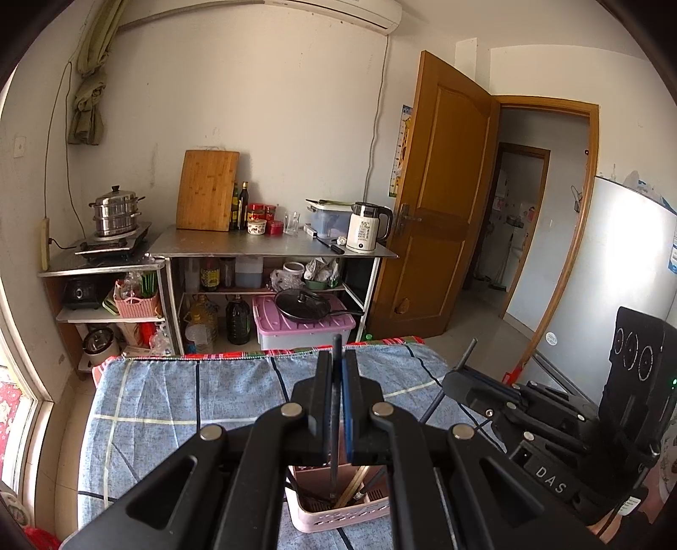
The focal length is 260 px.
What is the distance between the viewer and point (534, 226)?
2.11 m

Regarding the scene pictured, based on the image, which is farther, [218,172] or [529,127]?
[529,127]

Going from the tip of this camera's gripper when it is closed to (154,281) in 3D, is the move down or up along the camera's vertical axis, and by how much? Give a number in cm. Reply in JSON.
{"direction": "up", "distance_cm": 7.5}

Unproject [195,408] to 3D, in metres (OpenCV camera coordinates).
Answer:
(-0.241, 0.204, 0.371)

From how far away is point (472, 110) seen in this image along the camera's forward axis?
3.943 ft

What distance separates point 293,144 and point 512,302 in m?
2.73

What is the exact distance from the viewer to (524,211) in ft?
9.87

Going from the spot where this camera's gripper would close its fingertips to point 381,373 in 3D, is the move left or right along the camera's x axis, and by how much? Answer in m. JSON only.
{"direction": "right", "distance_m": 0.103}

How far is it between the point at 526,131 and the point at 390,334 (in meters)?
2.77

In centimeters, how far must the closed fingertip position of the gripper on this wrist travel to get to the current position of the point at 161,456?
36.3

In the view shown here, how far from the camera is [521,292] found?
2352 mm

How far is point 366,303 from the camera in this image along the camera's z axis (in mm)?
1431

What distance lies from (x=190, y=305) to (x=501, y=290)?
158.80 inches

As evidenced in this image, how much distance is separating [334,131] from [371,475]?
5.313 ft

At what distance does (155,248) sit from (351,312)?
3.255 ft

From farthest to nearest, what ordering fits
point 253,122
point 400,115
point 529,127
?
point 529,127 > point 400,115 > point 253,122

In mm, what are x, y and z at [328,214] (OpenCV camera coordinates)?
(-34, -409, 1361)

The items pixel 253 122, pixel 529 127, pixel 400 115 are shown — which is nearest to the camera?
pixel 253 122

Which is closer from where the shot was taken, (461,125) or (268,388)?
(268,388)

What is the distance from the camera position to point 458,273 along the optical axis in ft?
5.90

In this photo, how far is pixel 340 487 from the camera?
0.787 ft

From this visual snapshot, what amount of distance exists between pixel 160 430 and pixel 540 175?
3.66 meters

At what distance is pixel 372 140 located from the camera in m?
1.47

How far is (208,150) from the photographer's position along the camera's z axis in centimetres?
112.8

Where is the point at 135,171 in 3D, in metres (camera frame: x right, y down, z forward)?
(-1.101, -0.656, 1.007)

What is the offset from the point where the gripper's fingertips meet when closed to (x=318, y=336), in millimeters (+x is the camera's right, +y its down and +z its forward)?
(-83, 202, 1216)

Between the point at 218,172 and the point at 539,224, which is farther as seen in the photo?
the point at 539,224
